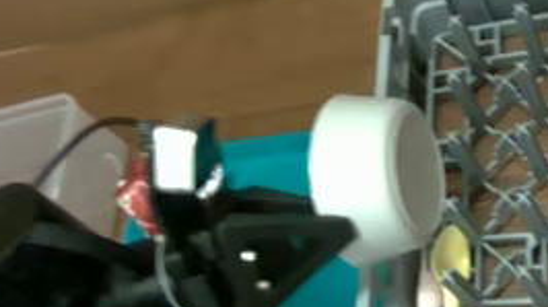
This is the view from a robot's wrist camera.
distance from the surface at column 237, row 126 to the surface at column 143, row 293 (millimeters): 327
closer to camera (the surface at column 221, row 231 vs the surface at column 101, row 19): surface at column 221, row 231
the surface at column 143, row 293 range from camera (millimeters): 431
